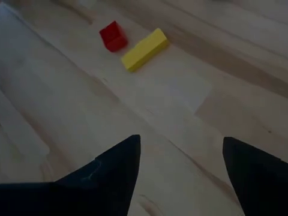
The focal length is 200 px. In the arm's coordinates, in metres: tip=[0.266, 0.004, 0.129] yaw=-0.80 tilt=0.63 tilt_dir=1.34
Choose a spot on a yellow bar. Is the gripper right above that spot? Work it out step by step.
Yellow bar: at (145, 49)
Spot straight below the gripper: (216, 142)
Gap right in the picture: about -0.094 m
Gap up in the picture: about 0.130 m
Picture right, in the arm's axes = (cos(yaw), sin(yaw)) = (cos(-0.80), sin(-0.80)) = (0.697, -0.717)
Picture up, in the arm's axes = (-sin(yaw), cos(yaw)) = (0.717, 0.697)
Move = gap right * picture right + gap up * picture up = -0.094 * (0.697, -0.717) + 0.130 * (0.717, 0.697) = (0.028, 0.158) m
New position = tip + move = (0.266, 0.004) + (0.028, 0.158) = (0.294, 0.162) m
Distance to move = sqrt(0.028^2 + 0.158^2) = 0.160 m
Lined up (within 0.02 m)? 0.160 >= 0.02, so no
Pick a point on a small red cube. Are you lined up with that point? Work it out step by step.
Small red cube: at (111, 35)
Spot straight below the gripper: (216, 142)
Gap right in the picture: about -0.145 m
Gap up in the picture: about 0.158 m
Picture right, in the arm's axes = (cos(yaw), sin(yaw)) = (cos(-0.80), sin(-0.80)) = (0.697, -0.717)
Picture up, in the arm's axes = (-sin(yaw), cos(yaw)) = (0.717, 0.697)
Move = gap right * picture right + gap up * picture up = -0.145 * (0.697, -0.717) + 0.158 * (0.717, 0.697) = (0.012, 0.214) m
New position = tip + move = (0.266, 0.004) + (0.012, 0.214) = (0.278, 0.218) m
Distance to move = sqrt(0.012^2 + 0.214^2) = 0.214 m
Lined up (within 0.02 m)? 0.214 >= 0.02, so no
